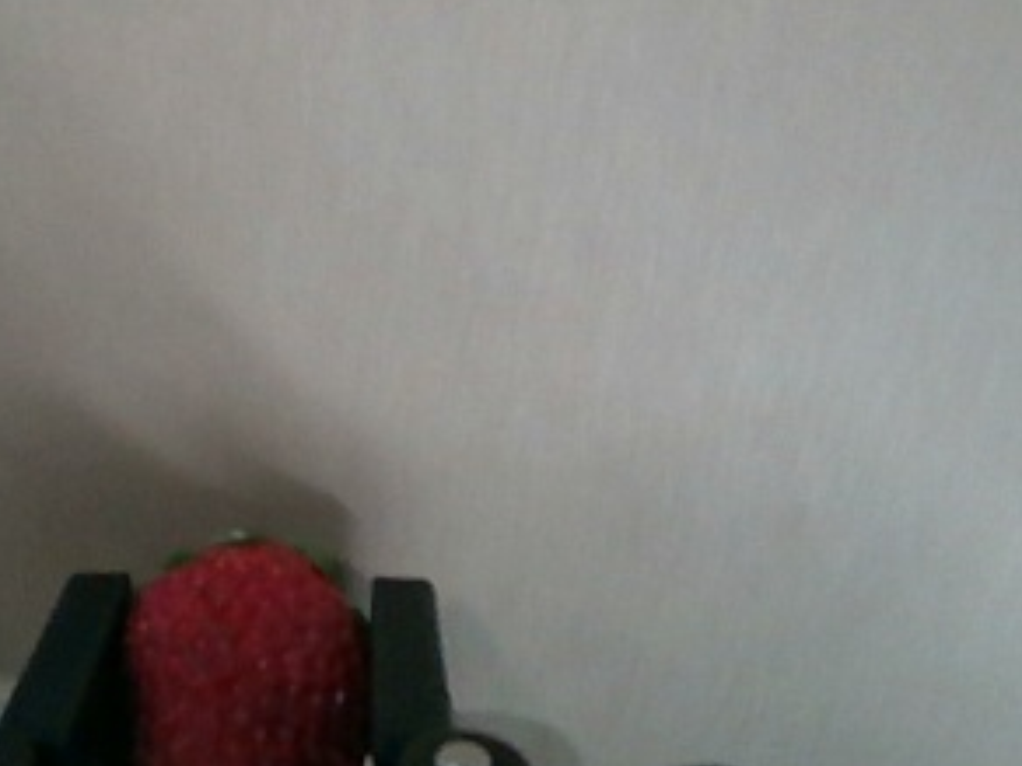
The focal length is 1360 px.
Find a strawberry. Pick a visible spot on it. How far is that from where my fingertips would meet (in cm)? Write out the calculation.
Where the fingertips would meet: pixel (248, 709), depth ≈ 16.4 cm
Strawberry: pixel (246, 645), depth ≈ 13.7 cm
Ahead = object depth - fingertip depth = 13.7 - 16.4 = -2.7 cm
Right of the fingertips ≈ 0.2 cm
Down from the fingertips ≈ -1.7 cm
Straight-line distance = √(ahead² + right² + down²) = √((-2.7)² + 0.2² + (-1.7)²) = 3.2 cm
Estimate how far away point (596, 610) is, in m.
0.17
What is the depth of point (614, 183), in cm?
16.2
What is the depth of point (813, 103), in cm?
16.3
